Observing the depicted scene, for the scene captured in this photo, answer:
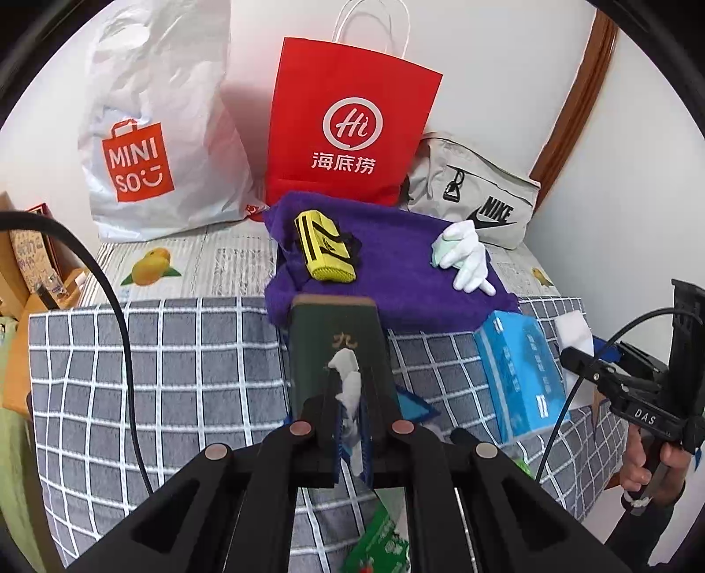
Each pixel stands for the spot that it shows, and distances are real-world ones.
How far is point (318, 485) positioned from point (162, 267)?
0.333 metres

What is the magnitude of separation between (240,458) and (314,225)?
298mm

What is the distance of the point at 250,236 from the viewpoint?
353 mm

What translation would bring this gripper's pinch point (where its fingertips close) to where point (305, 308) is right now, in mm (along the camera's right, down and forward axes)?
(-36, -33, 97)

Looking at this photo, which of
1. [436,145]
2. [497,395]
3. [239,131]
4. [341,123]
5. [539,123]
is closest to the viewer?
[497,395]

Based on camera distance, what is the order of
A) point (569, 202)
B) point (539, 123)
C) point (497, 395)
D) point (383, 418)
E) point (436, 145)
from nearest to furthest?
point (383, 418) → point (497, 395) → point (436, 145) → point (539, 123) → point (569, 202)

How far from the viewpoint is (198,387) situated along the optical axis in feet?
0.705

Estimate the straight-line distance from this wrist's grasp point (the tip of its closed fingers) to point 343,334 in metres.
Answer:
0.090

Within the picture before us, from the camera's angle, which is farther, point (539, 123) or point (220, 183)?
point (539, 123)

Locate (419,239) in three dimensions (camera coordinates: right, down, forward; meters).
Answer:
(0.120, -0.113, 0.437)

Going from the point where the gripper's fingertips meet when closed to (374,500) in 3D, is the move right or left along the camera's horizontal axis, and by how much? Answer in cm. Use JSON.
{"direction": "right", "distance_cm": 2.3}

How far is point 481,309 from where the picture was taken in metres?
0.320

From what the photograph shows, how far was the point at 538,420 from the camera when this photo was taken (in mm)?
213

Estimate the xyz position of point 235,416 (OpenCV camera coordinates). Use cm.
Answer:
(-9.9, 9.8, 21.1)

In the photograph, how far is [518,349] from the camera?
26.8 cm

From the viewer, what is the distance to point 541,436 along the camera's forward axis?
259 millimetres

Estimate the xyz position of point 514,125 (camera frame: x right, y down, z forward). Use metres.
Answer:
(0.419, -0.453, 0.471)

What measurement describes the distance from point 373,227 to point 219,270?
246 millimetres

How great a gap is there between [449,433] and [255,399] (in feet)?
0.643

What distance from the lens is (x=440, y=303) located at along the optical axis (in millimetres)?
354

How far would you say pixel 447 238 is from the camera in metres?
0.401

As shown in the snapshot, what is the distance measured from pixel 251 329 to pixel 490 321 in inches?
11.00

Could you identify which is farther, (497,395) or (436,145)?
(436,145)

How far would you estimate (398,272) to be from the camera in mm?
372

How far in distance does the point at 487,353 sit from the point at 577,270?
54.3 centimetres

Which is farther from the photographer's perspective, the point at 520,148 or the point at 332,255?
the point at 520,148

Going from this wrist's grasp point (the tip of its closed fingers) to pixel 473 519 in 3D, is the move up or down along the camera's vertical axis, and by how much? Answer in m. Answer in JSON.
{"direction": "down", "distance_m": 0.018}
